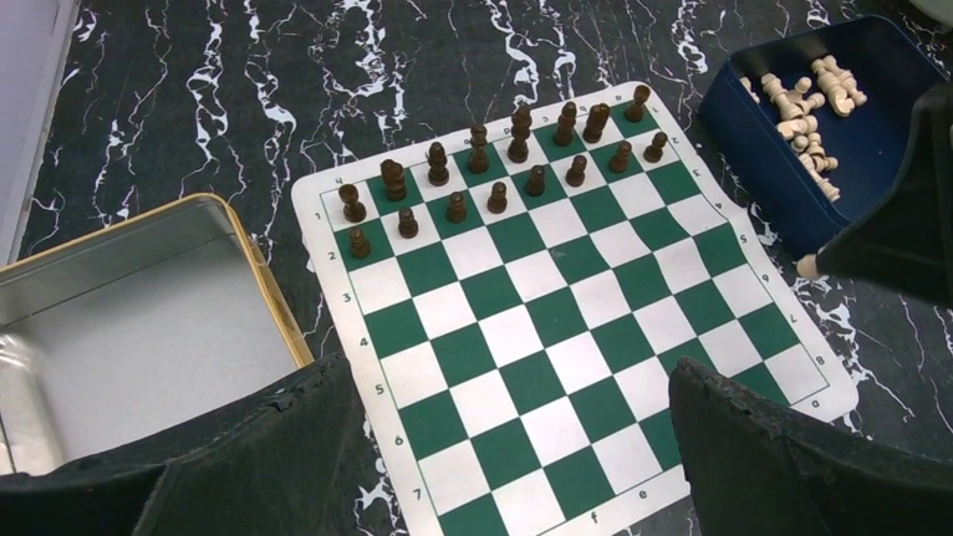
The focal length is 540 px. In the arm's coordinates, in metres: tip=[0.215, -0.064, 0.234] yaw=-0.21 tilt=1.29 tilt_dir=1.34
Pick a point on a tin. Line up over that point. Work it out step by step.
Tin: at (137, 336)
Going straight down, the gripper lands at: (480, 467)
Offset right in the picture ≈ -0.239 m
Offset up in the picture ≈ 0.082 m
Picture right, in the arm's axes = (cos(yaw), sin(yaw)) = (cos(-0.21), sin(-0.21)) = (0.978, -0.208)
Picture up, in the arm's axes = (-sin(yaw), cos(yaw)) = (0.208, 0.978)
Move = offset right · picture right + offset up · picture up = -0.239 · (0.978, -0.208) + 0.082 · (0.208, 0.978) = (-0.217, 0.130) m
New position = tip + move = (0.215, -0.064) + (-0.217, 0.130) = (-0.002, 0.066) m
Length of the move = √((-0.217)² + 0.130²) = 0.253 m
Lined up before moving (within 0.02 m)? 0.253 ≥ 0.02, so no
